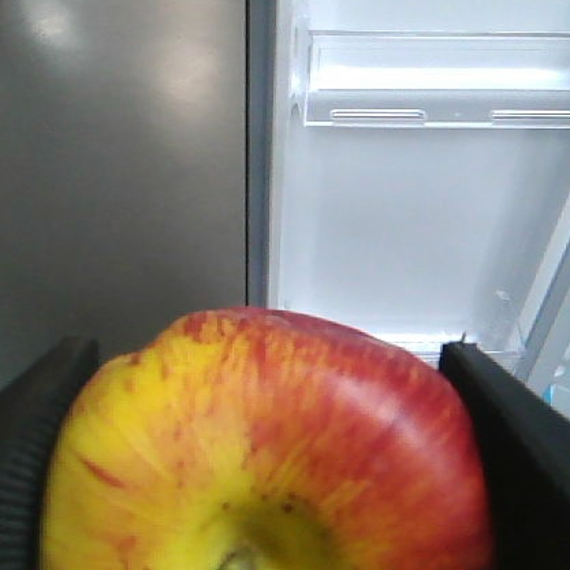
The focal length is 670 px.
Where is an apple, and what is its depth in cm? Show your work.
Location: (265, 439)
Edge pixels: (59, 438), (473, 438)
Size in the image = 473 - 59 = 414 px
Real size ≈ 5.6 cm
Depth = focal length × real size / size in the image = 670 × 5.6 / 414 = 9.1 cm
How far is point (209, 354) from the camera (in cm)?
9.3
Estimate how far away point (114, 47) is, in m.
2.897
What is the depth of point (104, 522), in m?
0.084
